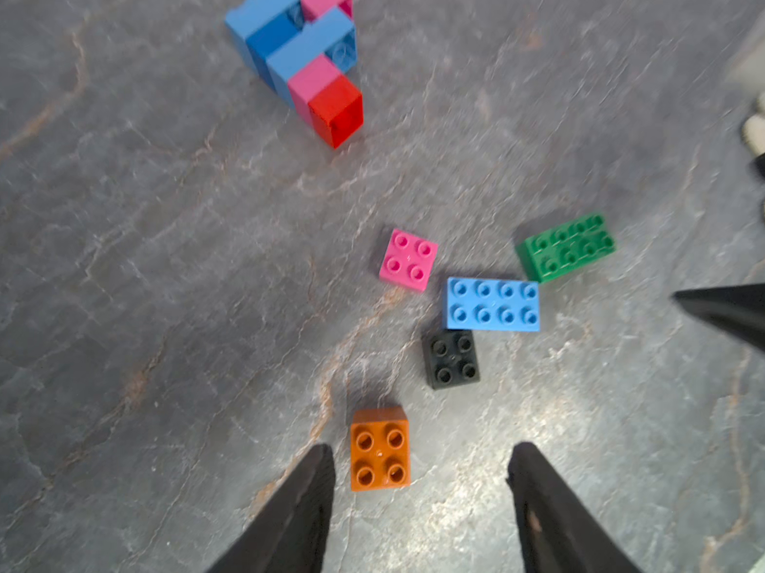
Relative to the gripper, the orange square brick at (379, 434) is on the left.
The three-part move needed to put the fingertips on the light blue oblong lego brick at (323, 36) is sixty-three millimetres to the left, one hundred twenty-four millimetres up and two hundred five millimetres forward.
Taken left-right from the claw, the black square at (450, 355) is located twenty-one millimetres to the right.
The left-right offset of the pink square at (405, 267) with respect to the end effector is eight millimetres to the left.
